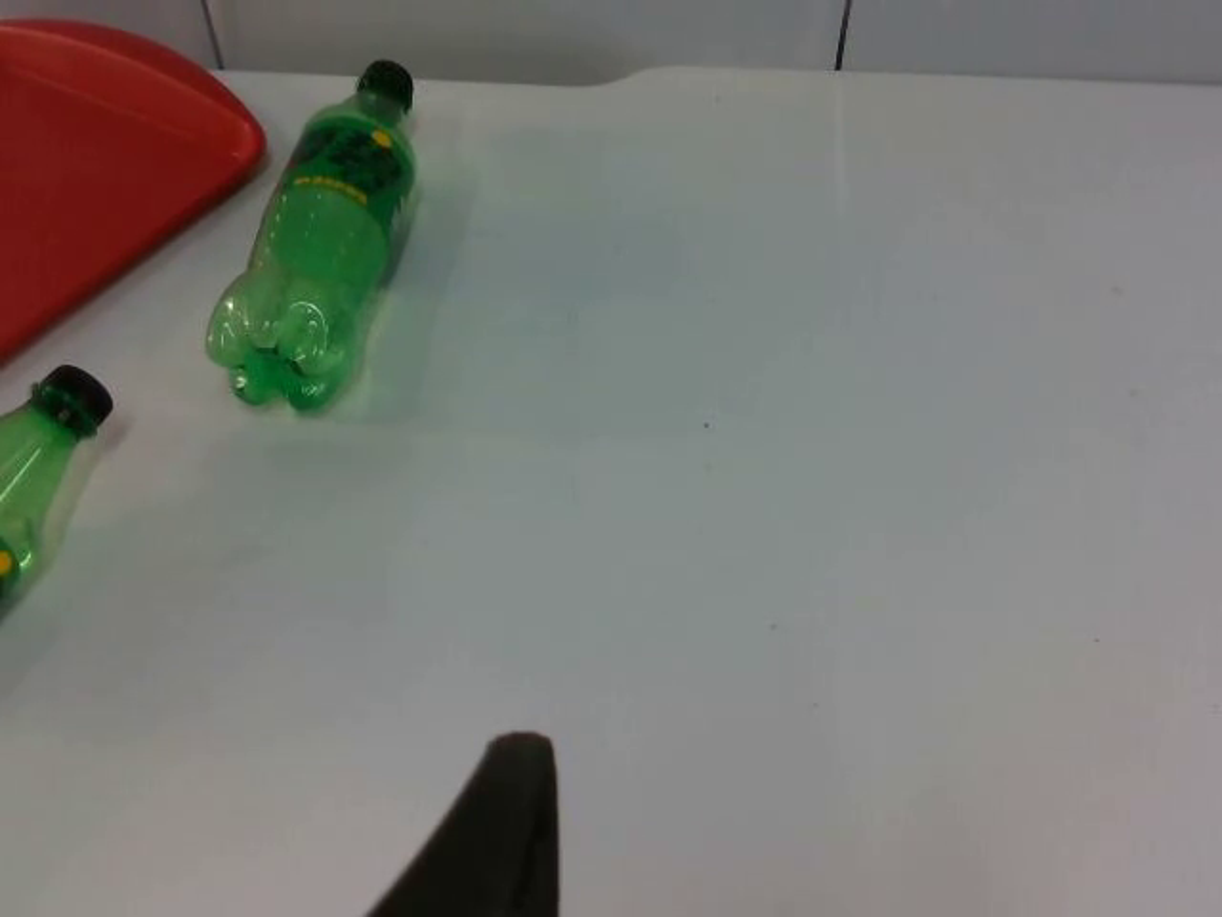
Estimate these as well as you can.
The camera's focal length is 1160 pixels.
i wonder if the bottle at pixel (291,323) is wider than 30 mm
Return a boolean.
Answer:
true
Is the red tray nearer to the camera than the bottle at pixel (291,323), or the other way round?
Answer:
the bottle
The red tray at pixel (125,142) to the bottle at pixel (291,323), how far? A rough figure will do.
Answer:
247 mm
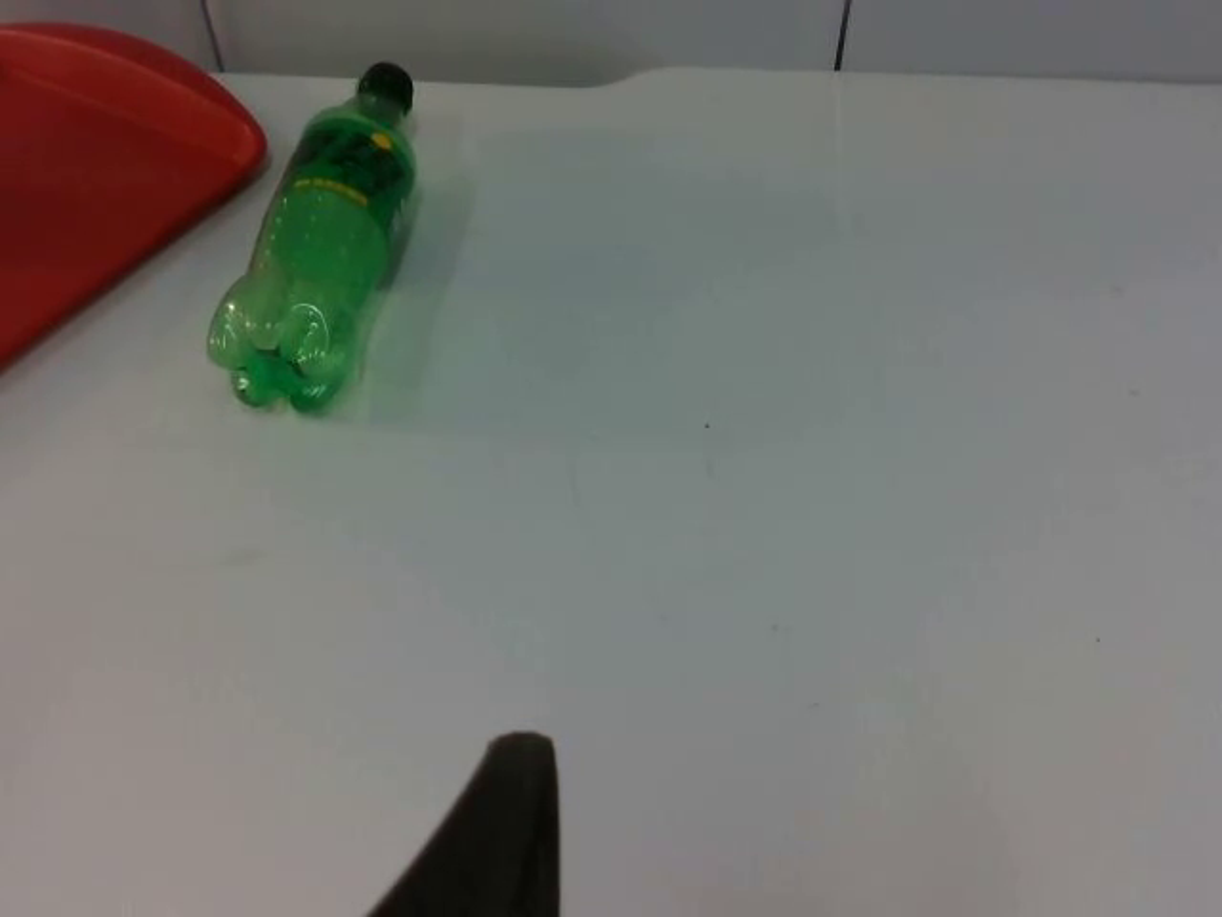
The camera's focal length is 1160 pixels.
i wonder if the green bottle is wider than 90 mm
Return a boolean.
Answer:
false
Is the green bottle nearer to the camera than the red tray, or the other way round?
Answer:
the green bottle
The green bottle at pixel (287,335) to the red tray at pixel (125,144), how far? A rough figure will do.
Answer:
251 mm
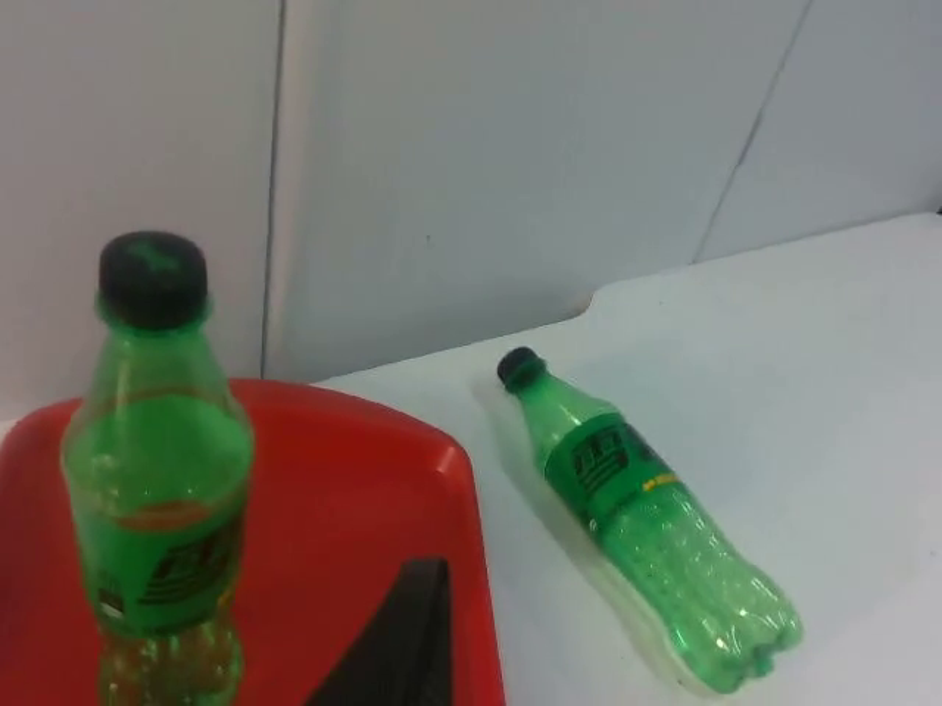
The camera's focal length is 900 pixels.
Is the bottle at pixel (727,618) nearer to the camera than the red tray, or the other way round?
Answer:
the bottle
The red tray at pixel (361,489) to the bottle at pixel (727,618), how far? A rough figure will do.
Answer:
209 mm
